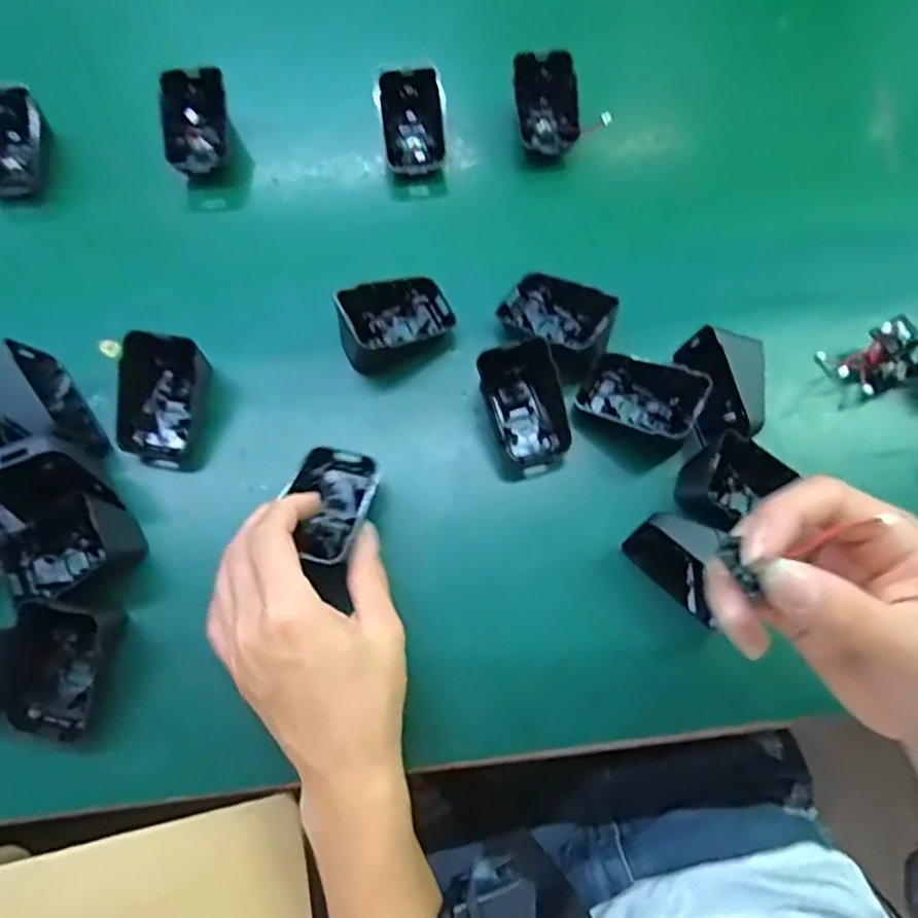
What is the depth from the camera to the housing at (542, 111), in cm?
46.7
